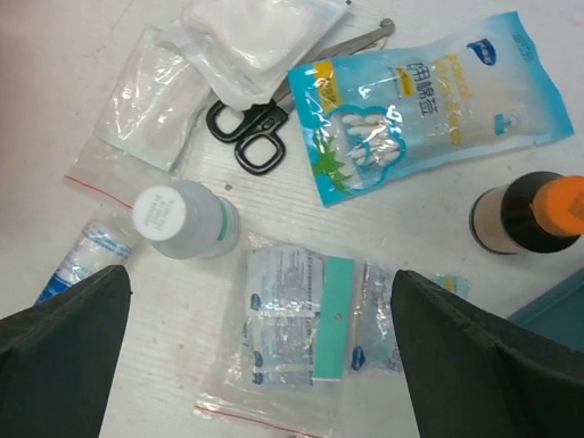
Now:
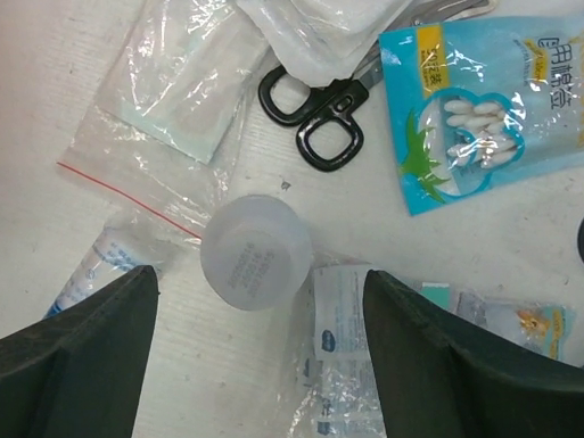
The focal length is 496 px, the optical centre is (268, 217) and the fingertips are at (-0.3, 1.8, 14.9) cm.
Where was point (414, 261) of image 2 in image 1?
[331, 243]
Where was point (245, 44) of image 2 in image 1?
[194, 86]
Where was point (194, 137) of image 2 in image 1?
[159, 152]
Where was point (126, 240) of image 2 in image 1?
[107, 226]
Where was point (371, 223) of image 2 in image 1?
[295, 213]
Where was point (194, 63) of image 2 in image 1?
[160, 101]
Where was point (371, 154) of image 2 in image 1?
[292, 160]
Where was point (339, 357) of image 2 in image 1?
[264, 315]
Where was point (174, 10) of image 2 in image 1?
[146, 66]
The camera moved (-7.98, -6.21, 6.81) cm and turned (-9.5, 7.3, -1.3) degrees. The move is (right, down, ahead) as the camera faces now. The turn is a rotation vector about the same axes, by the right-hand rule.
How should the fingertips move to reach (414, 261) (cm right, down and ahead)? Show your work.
In image 1: (331, 243)
Lens distortion: small
Without the rotation = (331, 243) rotated by (9.5, -7.3, 1.3) degrees = (268, 161)
Shift in x = 268 − 414 = -146 px
Pixels from centre = 268 − 268 = 0 px
Depth = (focal length × move right − pixels from centre × move ahead) ÷ shift = (496 × (-7.98) − 0 × 6.81) ÷ (-146) = (-3958.08 − 0) ÷ (-146) = -3958.08 ÷ (-146) = 27.1 cm
Right of the camera = (x − centre x) × depth ÷ focal length = (414 − 268) × 27.1 ÷ 496 = 8.0 cm
Down from the camera = (y − centre y) × depth ÷ focal length = (261 − 217) × 27.1 ÷ 496 = 2.4 cm
Offset = (right, down, depth) − fingertips = (8.0, 2.4, 27.1) − (-0.3, 1.8, 14.9) = (8.3, 0.6, 12.2) cm
Between the fingers? no
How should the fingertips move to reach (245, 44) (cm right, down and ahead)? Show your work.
In image 1: (194, 86)
Lens distortion: small
Without the rotation = (194, 86) rotated by (9.5, -7.3, 1.3) degrees = (125, -15)
Shift in x = 125 − 245 = -120 px
Pixels from centre = 125 − 268 = -143 px
Depth = (focal length × move right − pixels from centre × move ahead) ÷ shift = (496 × (-7.98) − (-143) × 6.81) ÷ (-120) = (-3958.08 − (-973.83)) ÷ (-120) = -2984.25 ÷ (-120) = 24.9 cm
Right of the camera = (x − centre x) × depth ÷ focal length = (245 − 268) × 24.9 ÷ 496 = -1.2 cm
Down from the camera = (y − centre y) × depth ÷ focal length = (44 − 217) × 24.9 ÷ 496 = -8.7 cm
Offset = (right, down, depth) − fingertips = (-1.2, -8.7, 24.9) − (-0.3, 1.8, 14.9) = (-0.9, -10.5, 10.0) cm
Between the fingers? no
